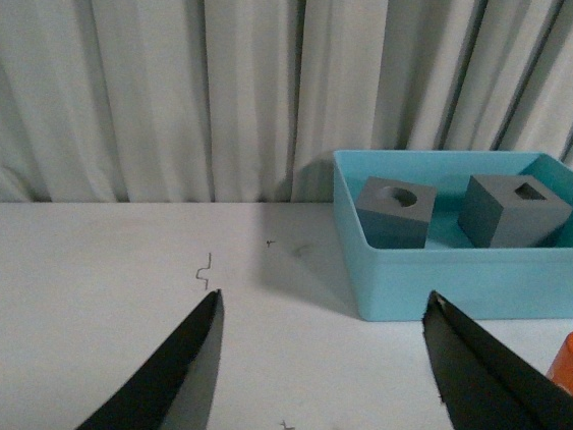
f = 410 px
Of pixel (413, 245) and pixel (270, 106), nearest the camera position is pixel (413, 245).
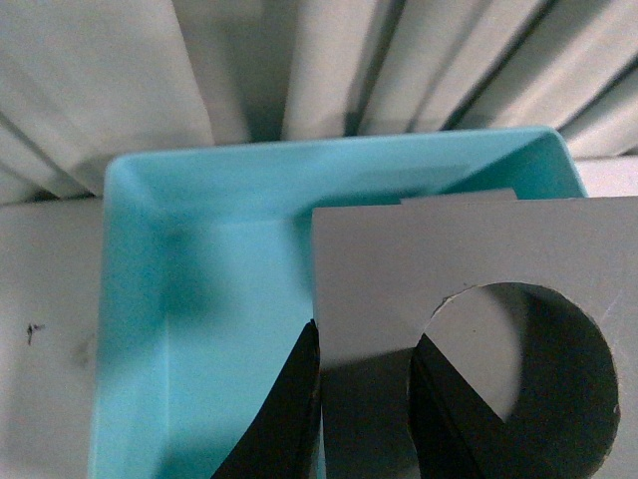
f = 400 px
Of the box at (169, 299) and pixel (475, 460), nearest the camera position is pixel (475, 460).
